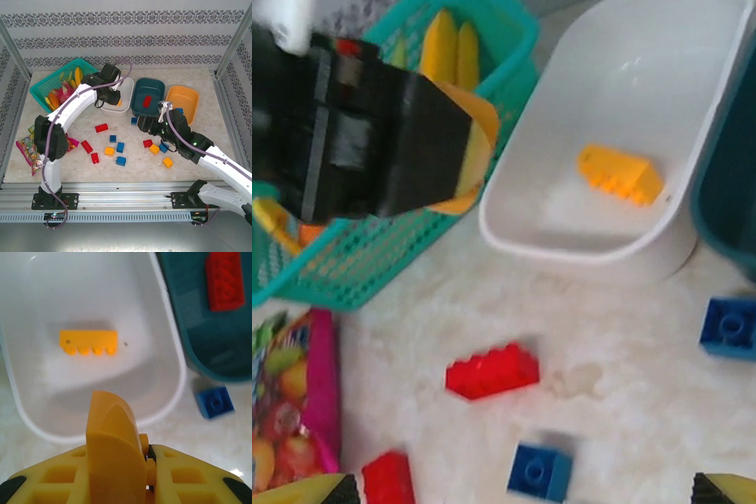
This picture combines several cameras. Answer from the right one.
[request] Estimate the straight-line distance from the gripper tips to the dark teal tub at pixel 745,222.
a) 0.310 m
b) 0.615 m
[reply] a)
